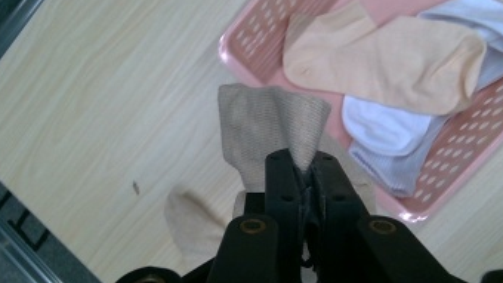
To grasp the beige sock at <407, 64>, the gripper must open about 7 cm.
